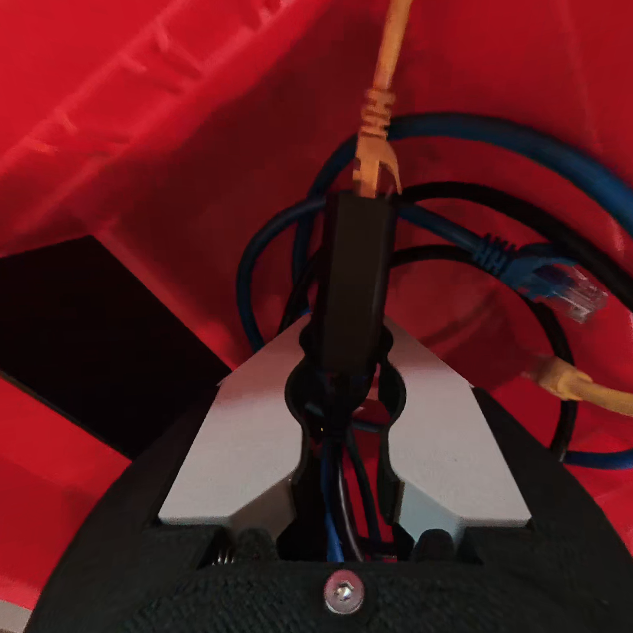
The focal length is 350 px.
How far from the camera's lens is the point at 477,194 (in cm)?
11.3

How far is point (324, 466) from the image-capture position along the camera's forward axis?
0.116 metres

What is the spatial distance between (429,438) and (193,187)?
0.421ft

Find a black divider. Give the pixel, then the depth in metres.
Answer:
(66,339), 0.108 metres

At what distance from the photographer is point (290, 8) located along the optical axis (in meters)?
0.090

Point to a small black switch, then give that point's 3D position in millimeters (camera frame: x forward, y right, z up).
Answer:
[357, 267], at (101, 12, 14)

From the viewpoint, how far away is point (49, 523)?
191 millimetres

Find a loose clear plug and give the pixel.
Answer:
(571, 289)

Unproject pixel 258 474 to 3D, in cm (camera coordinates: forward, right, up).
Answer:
(7.0, -1.2, -3.3)

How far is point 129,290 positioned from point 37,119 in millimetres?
86

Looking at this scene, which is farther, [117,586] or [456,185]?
[456,185]

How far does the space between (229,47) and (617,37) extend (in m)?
0.077

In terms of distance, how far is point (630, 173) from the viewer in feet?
0.233

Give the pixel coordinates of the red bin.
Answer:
[112,69]

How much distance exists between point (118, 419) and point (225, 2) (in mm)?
102

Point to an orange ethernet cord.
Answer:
(386,46)

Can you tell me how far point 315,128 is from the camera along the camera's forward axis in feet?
0.462

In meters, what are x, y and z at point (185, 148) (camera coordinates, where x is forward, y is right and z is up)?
(0.128, -0.043, 0.055)

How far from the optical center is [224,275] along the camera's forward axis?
0.527ft

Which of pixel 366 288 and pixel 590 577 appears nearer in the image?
pixel 590 577

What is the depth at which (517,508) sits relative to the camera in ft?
0.192

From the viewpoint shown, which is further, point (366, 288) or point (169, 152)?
point (169, 152)

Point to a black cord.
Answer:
(558, 336)
